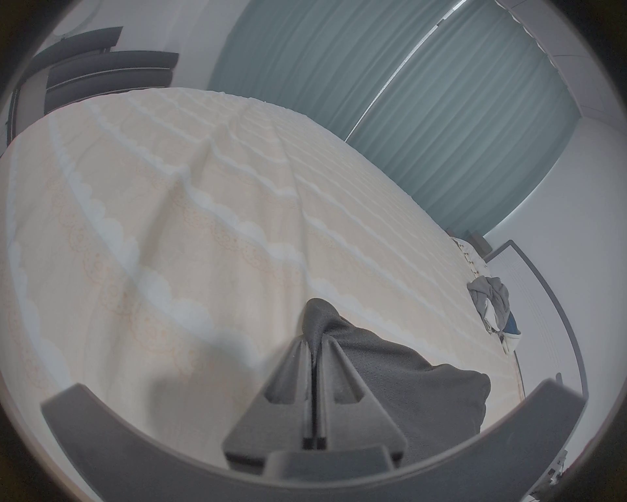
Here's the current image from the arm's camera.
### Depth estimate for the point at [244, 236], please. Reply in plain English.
The camera sees the point at [244, 236] at a depth of 12.2 centimeters.

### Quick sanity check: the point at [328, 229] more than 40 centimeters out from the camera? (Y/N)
N

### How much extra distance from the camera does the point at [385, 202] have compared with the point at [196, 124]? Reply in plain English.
Depth-wise, the point at [385, 202] exceeds the point at [196, 124] by 27.0 centimeters.

